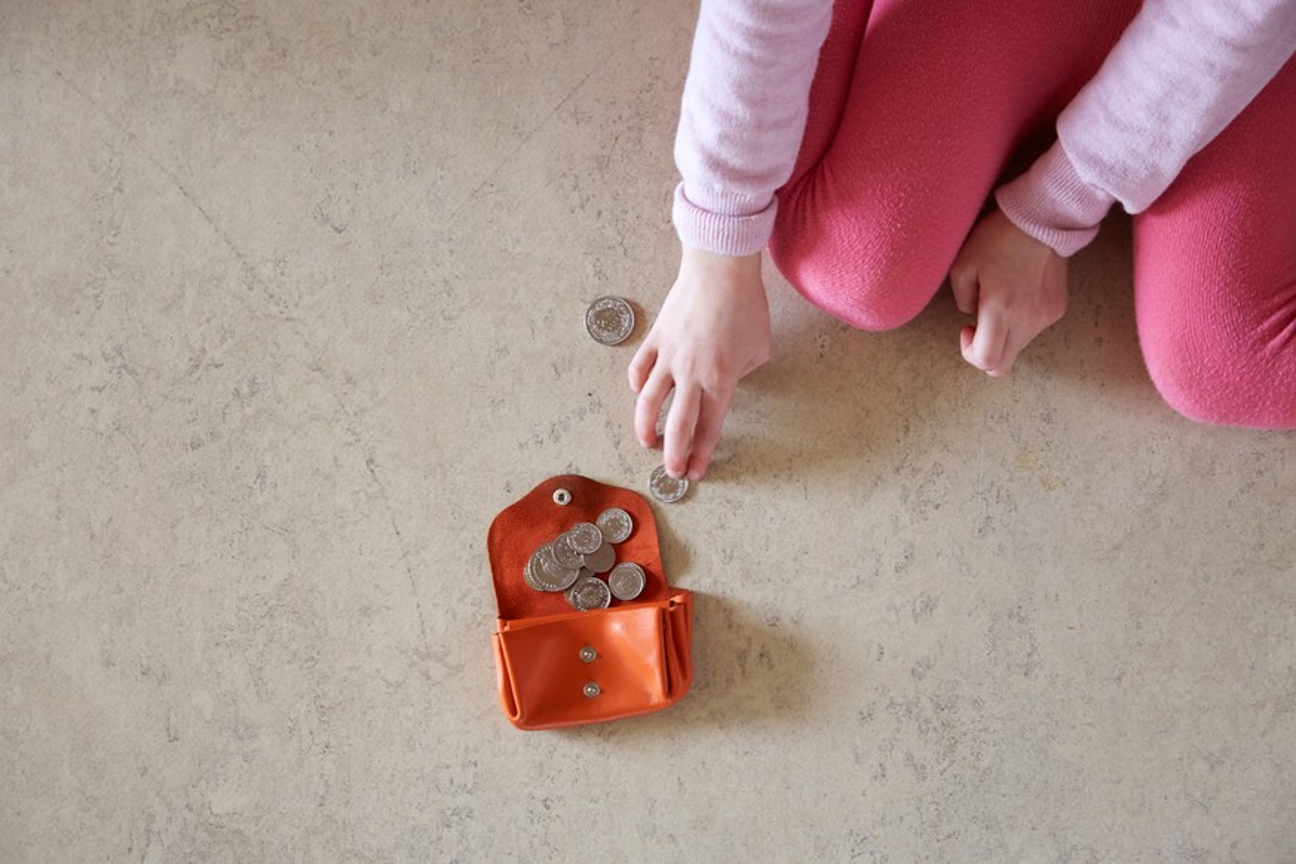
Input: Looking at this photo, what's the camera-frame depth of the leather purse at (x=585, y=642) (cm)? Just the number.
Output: 93.0
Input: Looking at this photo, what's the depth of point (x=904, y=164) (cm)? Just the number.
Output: 86.3
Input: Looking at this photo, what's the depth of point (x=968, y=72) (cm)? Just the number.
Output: 85.8
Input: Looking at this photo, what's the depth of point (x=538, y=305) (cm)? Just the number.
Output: 96.1
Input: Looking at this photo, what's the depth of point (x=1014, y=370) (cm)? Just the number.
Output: 95.0
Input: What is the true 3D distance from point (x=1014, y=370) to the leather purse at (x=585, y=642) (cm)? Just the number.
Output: 28.3
